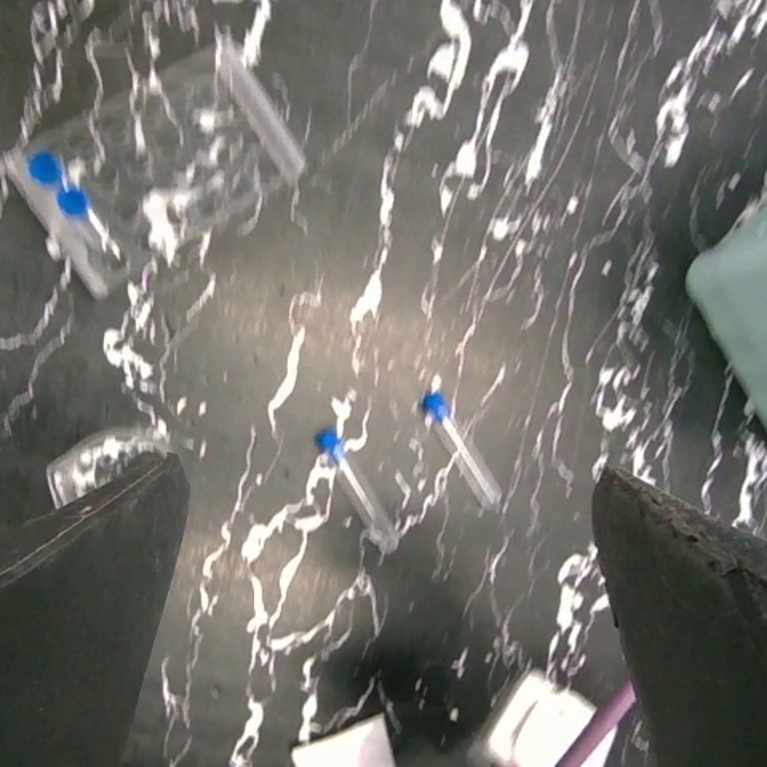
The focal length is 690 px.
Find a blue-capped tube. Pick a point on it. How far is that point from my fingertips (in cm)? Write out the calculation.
Where the fingertips would meet: at (384, 472), depth ≈ 14.9 cm
Blue-capped tube: at (460, 448), depth ≈ 44.7 cm
Forward = object depth - fingertip depth = 44.7 - 14.9 = 29.8 cm
Right of the fingertips ≈ 4.5 cm
Down from the fingertips ≈ 2.0 cm
Straight-line distance = √(forward² + right² + down²) = √(29.8² + 4.5² + 2.0²) = 30.2 cm
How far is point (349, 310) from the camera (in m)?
0.421
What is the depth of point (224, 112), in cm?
39.4
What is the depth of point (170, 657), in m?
0.400
